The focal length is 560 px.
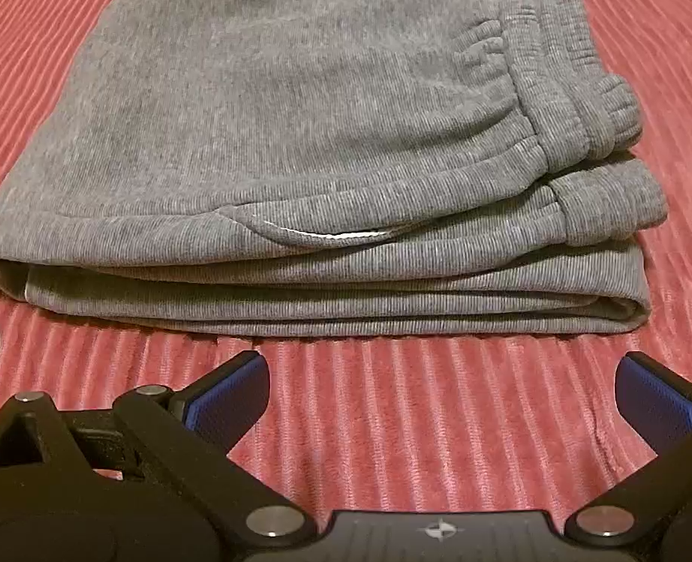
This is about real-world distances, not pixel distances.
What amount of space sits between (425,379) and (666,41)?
349mm

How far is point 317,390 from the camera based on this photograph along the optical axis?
235 millimetres

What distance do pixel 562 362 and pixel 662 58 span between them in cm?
27.9

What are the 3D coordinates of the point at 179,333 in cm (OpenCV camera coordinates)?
(-8.0, 2.6, 25.9)

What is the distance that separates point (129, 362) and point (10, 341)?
0.242ft

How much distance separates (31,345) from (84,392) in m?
0.043

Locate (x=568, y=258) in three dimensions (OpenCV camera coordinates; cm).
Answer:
(9.5, -0.9, 22.8)

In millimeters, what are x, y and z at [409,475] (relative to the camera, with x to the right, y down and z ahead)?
(23, 76, 210)

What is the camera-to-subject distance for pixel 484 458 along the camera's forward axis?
0.693 feet

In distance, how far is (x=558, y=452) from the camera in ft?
0.687

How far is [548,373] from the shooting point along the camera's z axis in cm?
23.1

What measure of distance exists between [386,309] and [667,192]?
0.571 feet

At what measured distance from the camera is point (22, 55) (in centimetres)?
39.9

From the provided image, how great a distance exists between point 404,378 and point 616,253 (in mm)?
109

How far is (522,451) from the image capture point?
21.1 cm

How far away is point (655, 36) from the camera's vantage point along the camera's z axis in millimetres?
375

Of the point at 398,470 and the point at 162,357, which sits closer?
the point at 398,470

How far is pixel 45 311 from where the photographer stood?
0.266 metres

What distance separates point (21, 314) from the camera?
26.3cm
